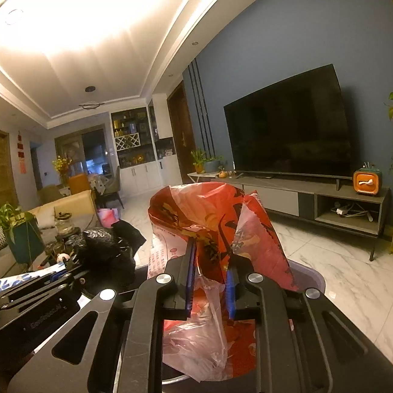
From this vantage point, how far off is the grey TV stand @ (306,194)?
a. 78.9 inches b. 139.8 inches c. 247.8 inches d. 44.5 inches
d. 44.5 inches
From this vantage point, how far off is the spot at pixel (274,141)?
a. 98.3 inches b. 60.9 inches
b. 60.9 inches
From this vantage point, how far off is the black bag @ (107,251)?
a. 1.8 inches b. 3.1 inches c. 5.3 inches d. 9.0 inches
c. 5.3 inches
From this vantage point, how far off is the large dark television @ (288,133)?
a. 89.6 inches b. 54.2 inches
b. 54.2 inches
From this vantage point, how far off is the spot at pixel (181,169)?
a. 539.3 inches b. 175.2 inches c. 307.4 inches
b. 175.2 inches
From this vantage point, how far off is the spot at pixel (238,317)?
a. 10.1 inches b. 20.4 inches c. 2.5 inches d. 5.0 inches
c. 2.5 inches
